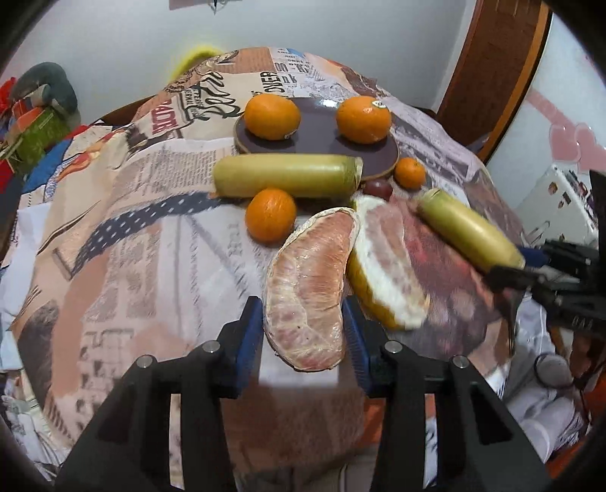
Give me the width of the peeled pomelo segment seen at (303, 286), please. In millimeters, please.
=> around 38 mm
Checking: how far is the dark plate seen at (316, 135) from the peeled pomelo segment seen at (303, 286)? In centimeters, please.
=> around 21.7 cm
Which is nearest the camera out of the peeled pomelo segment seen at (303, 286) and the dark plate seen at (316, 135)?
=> the peeled pomelo segment
